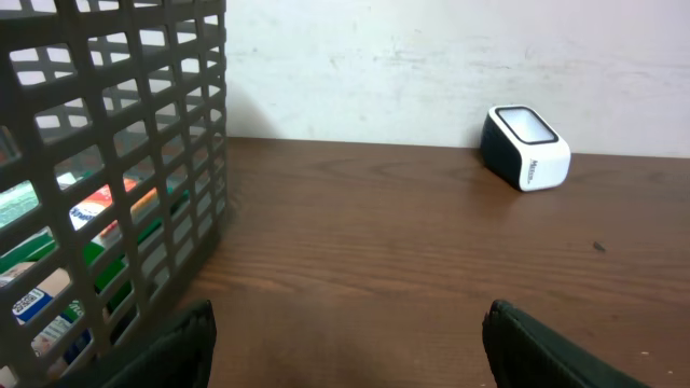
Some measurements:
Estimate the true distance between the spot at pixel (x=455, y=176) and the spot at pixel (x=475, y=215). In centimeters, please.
10.0
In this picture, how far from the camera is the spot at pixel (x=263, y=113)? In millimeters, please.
594
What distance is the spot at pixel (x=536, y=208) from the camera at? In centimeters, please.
45.5
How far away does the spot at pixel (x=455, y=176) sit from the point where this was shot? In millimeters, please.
522
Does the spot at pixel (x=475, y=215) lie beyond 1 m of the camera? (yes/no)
no
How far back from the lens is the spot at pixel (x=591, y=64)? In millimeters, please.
540
